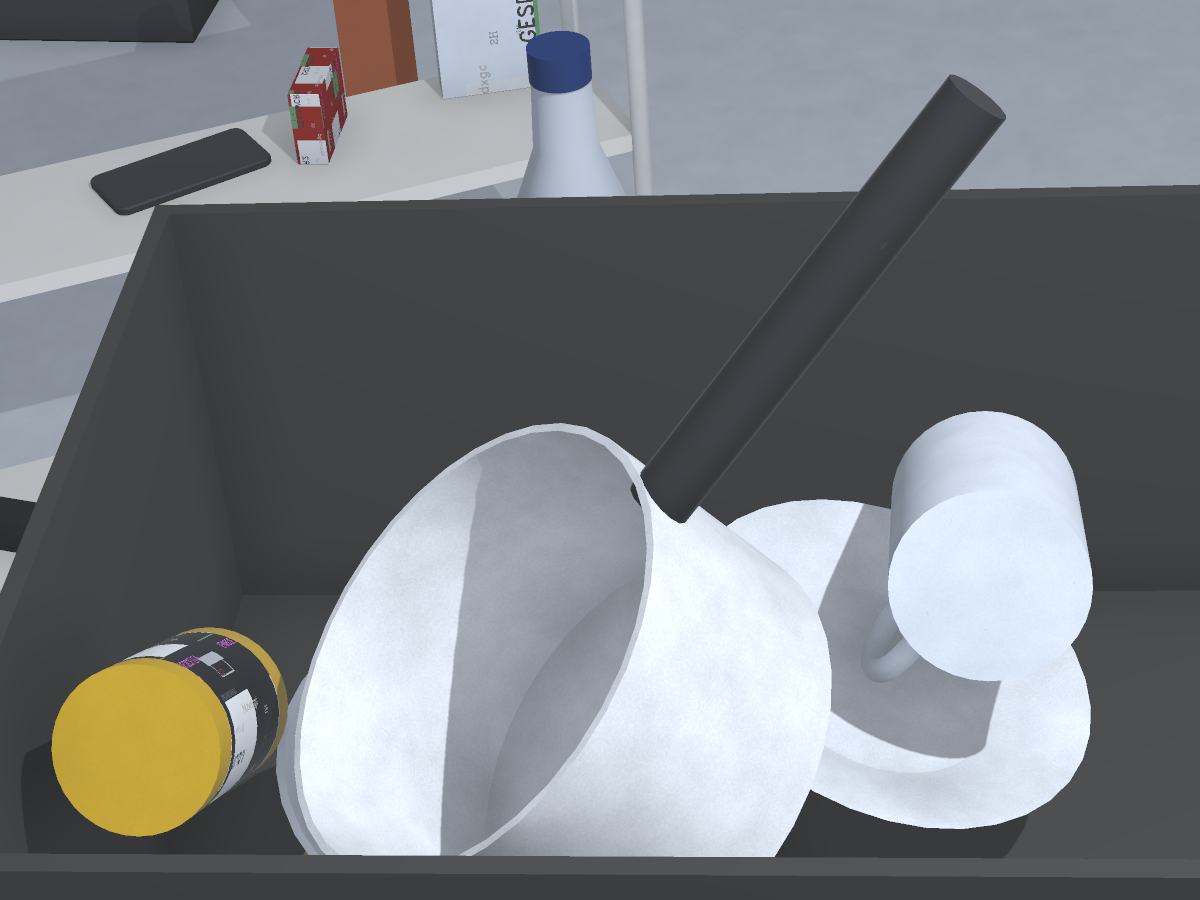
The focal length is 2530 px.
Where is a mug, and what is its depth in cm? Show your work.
Location: (982, 553)
Edges: (890, 538), (1091, 575)
Size in pixels = sqrt((1091 - 890)**2 + (575 - 538)**2) = 204 px
Actual size ~ 7.8 cm
Distance from the camera = focal length * actual size / size in pixels = 2530 * 7.8 / 204 = 96.7 cm
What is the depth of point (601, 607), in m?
0.966
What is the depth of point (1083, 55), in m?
3.012
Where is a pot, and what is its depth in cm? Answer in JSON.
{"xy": [553, 598], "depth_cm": 96.2}
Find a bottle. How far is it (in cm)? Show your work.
Location: (168, 730)
Edges: (133, 655), (207, 804)
Size in pixels = sqrt((207 - 133)**2 + (804 - 655)**2) = 166 px
Actual size ~ 5.8 cm
Distance from the camera = focal length * actual size / size in pixels = 2530 * 5.8 / 166 = 88.4 cm
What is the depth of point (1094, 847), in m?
1.065
